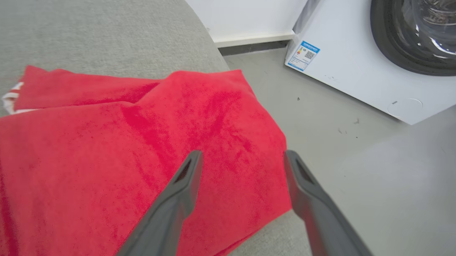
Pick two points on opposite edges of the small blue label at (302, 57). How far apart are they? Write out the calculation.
Physical span ≈ 11.4 cm
Endpoints: (295, 67), (312, 44)
Span in pixels = √((312 − 295)² + (67 − 44)²) = 29 px
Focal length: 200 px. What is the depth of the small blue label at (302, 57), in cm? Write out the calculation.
Distance = focal length × physical span ÷ span in pixels = 200 × 11.4 ÷ 29 = 78.6 cm
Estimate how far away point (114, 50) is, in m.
0.204
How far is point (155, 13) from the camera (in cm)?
26.0
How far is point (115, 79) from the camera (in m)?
0.179
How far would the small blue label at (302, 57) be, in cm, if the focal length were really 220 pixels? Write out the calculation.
Distance = focal length × physical span ÷ span in pixels = 220 × 11.4 ÷ 29 = 86.5 cm
